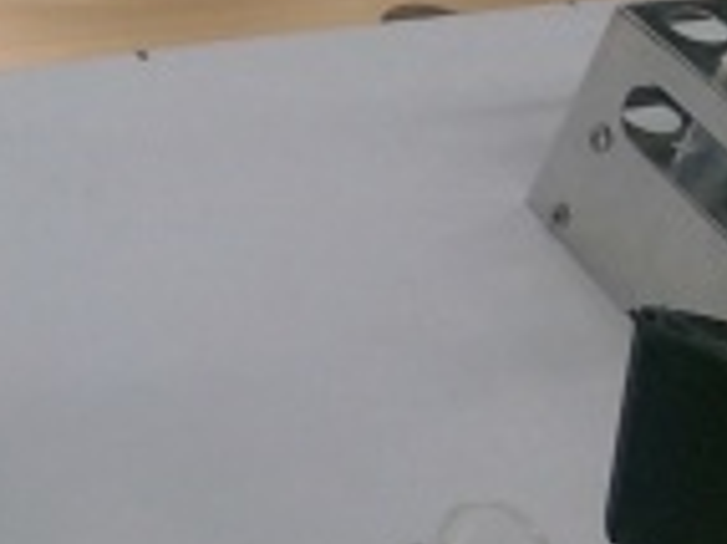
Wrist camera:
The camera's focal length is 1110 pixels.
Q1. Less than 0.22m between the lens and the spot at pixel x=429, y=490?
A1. No.

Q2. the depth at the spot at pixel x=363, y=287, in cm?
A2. 33.6cm.

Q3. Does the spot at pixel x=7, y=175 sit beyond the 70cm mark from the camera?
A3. No.

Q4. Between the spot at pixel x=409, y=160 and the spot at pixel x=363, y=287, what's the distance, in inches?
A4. 2.8in.

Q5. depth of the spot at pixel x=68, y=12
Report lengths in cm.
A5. 45.0cm.

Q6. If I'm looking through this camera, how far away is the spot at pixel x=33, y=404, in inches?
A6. 10.7in.

